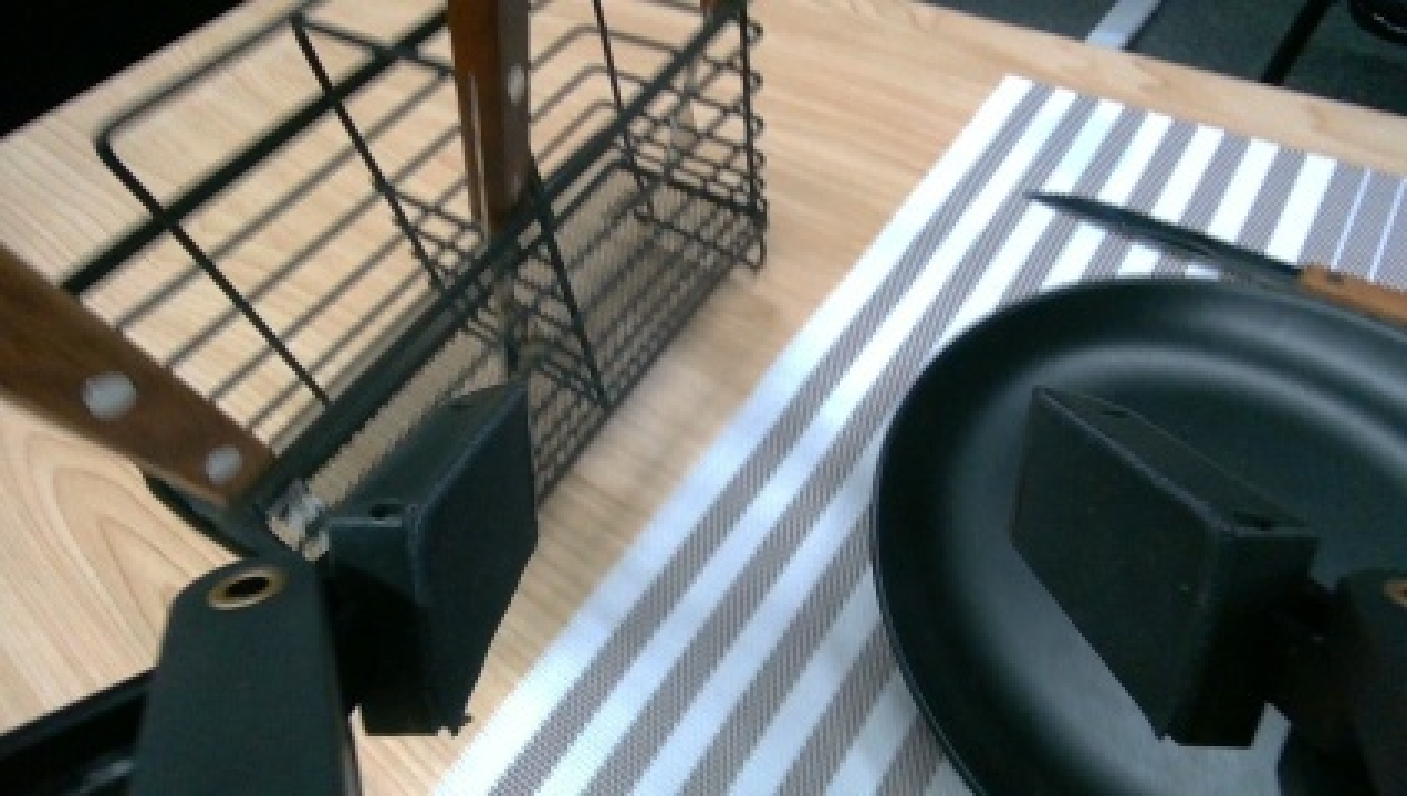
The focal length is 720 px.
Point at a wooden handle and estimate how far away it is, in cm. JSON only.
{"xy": [84, 379], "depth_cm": 9.7}
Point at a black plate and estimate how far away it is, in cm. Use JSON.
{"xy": [1269, 373], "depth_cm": 24.6}
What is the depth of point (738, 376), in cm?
28.8
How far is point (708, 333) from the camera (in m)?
0.302
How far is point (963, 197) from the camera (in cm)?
33.1
